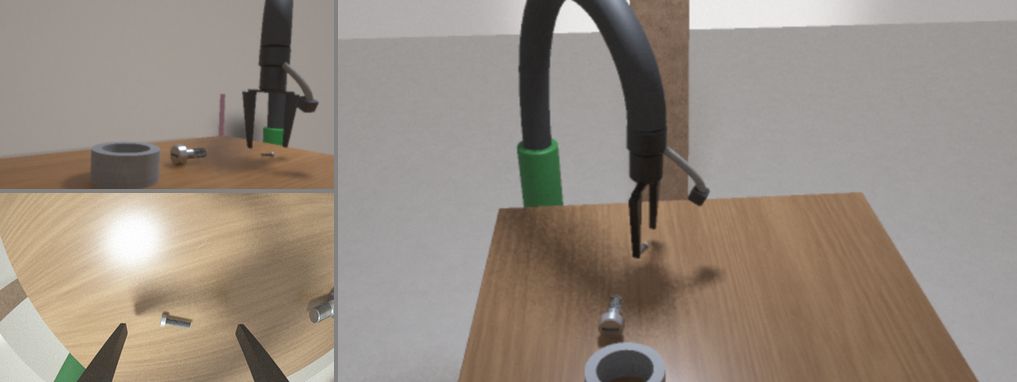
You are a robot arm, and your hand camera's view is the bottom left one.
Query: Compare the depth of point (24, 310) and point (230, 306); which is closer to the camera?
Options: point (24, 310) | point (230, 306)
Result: point (230, 306)
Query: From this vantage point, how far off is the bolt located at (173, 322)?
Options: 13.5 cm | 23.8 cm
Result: 13.5 cm
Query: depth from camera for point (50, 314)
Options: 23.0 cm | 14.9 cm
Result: 14.9 cm
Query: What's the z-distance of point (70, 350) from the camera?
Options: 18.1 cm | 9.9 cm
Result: 18.1 cm
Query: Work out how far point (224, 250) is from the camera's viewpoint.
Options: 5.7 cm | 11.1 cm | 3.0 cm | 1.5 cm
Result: 11.1 cm
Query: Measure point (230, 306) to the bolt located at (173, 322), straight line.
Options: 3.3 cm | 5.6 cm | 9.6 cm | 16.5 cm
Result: 5.6 cm
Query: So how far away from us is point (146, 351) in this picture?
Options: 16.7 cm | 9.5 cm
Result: 16.7 cm
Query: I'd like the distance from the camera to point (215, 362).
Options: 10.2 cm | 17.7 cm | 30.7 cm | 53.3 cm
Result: 17.7 cm
